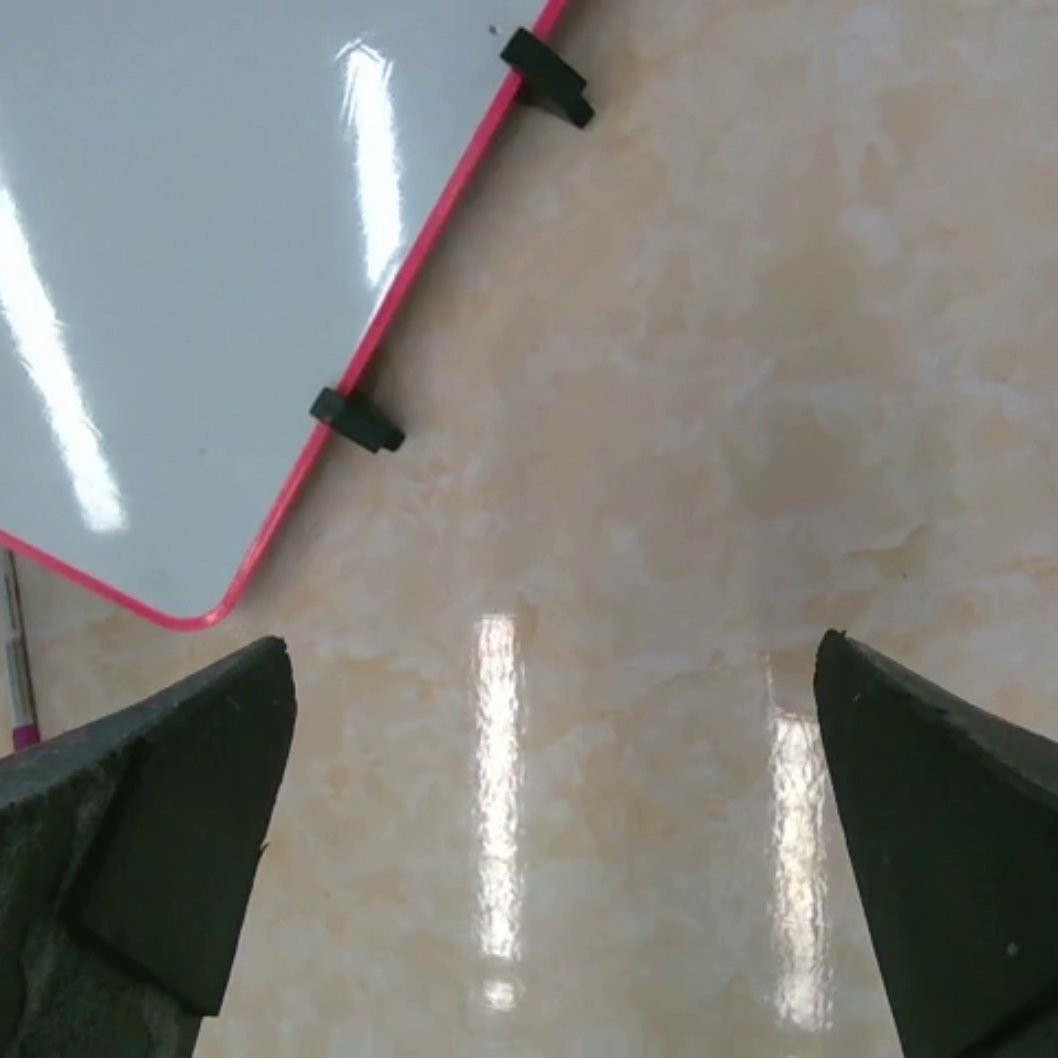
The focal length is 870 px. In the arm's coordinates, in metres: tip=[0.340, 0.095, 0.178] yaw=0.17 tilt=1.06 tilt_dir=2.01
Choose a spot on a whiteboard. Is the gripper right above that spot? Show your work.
Whiteboard: pixel (162, 219)
Spot straight below the gripper: (770, 650)
Gap right in the picture ≈ -0.208 m
Gap up in the picture ≈ 0.161 m
Picture right, in the arm's axes = (cos(yaw), sin(yaw)) = (cos(0.17), sin(0.17)) = (0.986, 0.169)
Picture up, in the arm's axes = (-sin(yaw), cos(yaw)) = (-0.169, 0.986)
Move = gap right × picture right + gap up × picture up = -0.208 × (0.986, 0.169) + 0.161 × (-0.169, 0.986) = (-0.232, 0.124) m
Target = tip + move = (0.340, 0.095) + (-0.232, 0.124) = (0.108, 0.219) m
Distance to move = √((-0.232)² + 0.124²) = 0.263 m
Lined up (within 0.02 m)? 0.263 ≥ 0.02, so no
